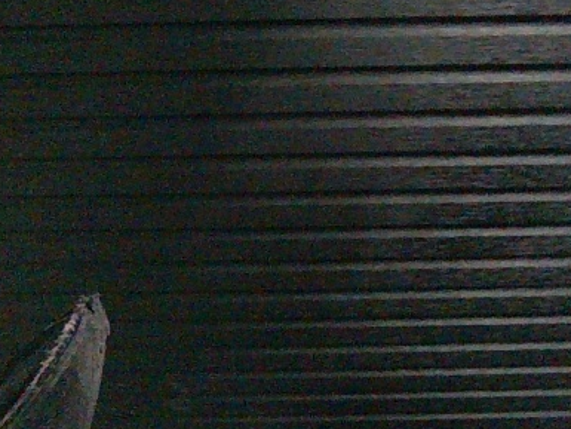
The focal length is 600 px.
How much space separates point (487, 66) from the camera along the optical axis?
267 millimetres

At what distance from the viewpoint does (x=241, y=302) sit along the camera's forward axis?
34.4 cm

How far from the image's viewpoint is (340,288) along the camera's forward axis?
1.116 ft

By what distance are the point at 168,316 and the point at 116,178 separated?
9.3cm

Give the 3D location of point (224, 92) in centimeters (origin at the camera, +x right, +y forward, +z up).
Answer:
(-2.8, 27.1, 5.6)

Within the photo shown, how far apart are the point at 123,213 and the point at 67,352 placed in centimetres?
23.1

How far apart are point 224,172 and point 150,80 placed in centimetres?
5.8

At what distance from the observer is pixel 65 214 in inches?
12.23

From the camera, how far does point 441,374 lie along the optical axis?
0.380m

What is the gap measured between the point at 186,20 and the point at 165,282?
14.9cm

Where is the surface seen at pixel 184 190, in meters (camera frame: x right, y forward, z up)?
(-0.051, 0.303, 0.012)

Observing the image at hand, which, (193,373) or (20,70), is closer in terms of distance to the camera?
(20,70)

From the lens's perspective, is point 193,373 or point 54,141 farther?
point 193,373

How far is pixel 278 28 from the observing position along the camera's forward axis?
255 millimetres

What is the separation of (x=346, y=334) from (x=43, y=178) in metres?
0.192

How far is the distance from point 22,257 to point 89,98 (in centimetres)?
10.6

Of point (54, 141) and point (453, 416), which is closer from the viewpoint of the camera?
point (54, 141)

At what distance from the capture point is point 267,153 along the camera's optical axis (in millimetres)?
291

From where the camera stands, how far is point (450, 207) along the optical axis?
30.8 cm

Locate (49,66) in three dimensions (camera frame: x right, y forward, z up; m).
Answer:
(-0.106, 0.265, 0.067)

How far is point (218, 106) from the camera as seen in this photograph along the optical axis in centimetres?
27.6
